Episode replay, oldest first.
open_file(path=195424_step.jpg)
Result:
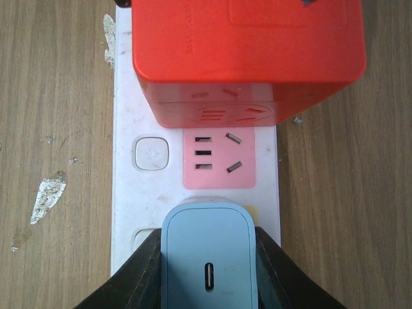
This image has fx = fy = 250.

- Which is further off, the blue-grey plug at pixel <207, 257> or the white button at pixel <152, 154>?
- The white button.
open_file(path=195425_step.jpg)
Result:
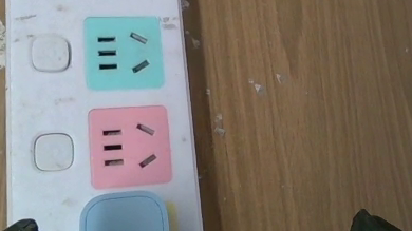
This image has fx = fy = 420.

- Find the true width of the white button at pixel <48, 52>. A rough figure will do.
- Approx. 16 mm.
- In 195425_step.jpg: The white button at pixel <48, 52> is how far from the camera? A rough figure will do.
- Approx. 174 mm.
